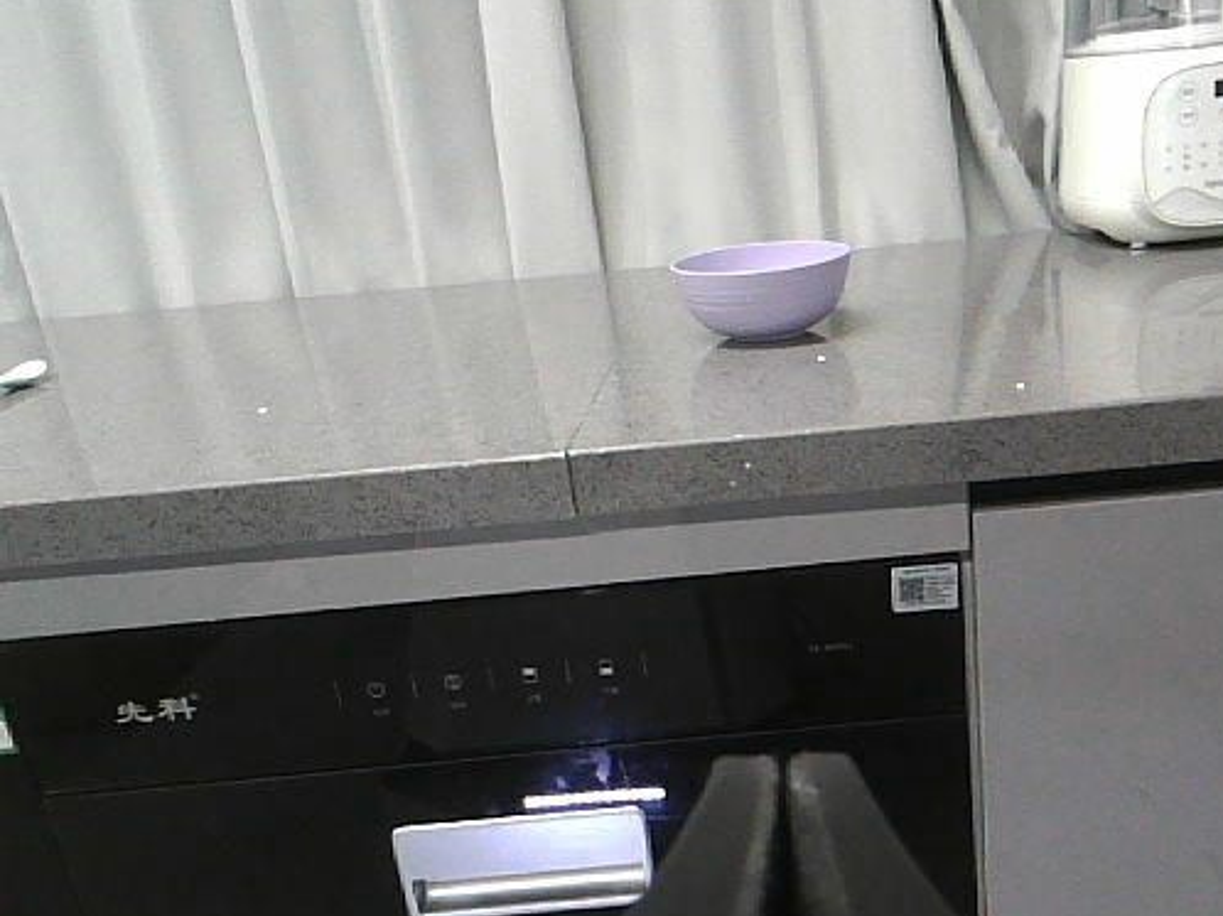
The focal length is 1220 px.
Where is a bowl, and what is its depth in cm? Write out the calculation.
Location: (767, 291)
Edges: (681, 291), (841, 291)
Apparent size = 841 − 681 = 160 px
Physical size ≈ 11.4 cm
Distance from the camera = focal length × physical size / apparent size = 1220 × 11.4 / 160 = 86.9 cm
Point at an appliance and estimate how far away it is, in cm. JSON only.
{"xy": [1187, 101], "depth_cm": 102.3}
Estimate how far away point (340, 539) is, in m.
0.709
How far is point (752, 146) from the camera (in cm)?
124.7
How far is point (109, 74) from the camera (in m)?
1.227
